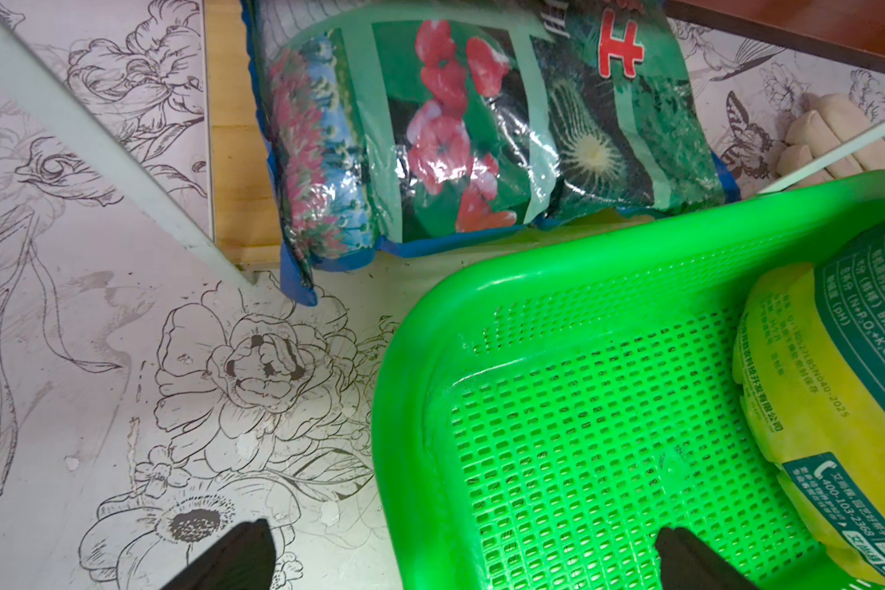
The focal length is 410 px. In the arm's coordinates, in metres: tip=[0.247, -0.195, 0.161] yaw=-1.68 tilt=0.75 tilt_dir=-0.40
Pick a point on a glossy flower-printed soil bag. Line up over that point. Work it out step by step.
Glossy flower-printed soil bag: pixel (468, 137)
Where the gripper would land: (425, 504)
Error right in the image ≈ 0.014 m
Error up in the image ≈ 0.135 m
Image right, in the arm's axes = (cos(yaw), sin(yaw)) = (cos(-1.68), sin(-1.68)) = (-0.109, -0.994)
Image up, in the arm's axes = (-sin(yaw), cos(yaw)) = (0.994, -0.109)
Move = error right * image right + error up * image up = 0.014 * (-0.109, -0.994) + 0.135 * (0.994, -0.109) = (0.133, -0.029) m
Target = tip + move = (0.247, -0.195) + (0.133, -0.029) = (0.380, -0.224) m
Length of the move = sqrt(0.133^2 + (-0.029)^2) = 0.136 m
Lined up to begin with (within 0.02 m)? 0.136 >= 0.02, so no
